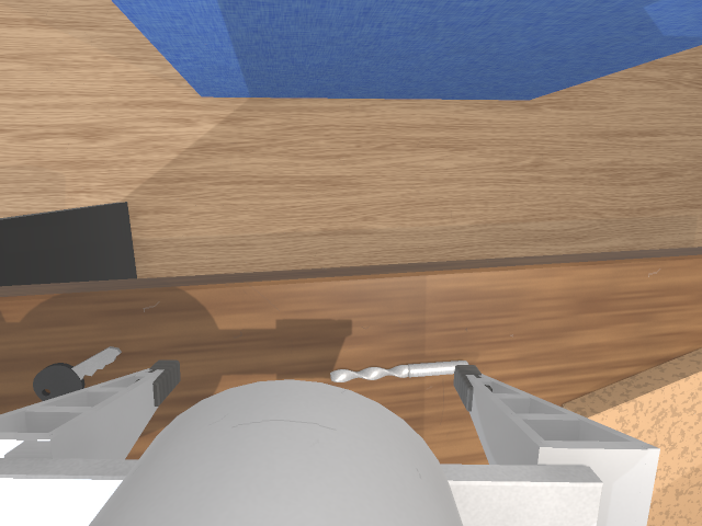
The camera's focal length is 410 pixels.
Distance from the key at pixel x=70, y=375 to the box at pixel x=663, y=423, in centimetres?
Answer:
Estimated: 36.1 centimetres.
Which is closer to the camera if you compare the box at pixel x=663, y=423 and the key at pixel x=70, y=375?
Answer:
It looks like the key is nearer.
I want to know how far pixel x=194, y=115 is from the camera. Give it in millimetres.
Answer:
Looks like 1039 millimetres.
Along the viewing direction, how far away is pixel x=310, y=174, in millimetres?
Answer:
Approximately 1115 millimetres.
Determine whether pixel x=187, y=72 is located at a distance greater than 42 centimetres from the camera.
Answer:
Yes
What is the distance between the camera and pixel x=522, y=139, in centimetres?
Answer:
Looks like 119.7 centimetres.
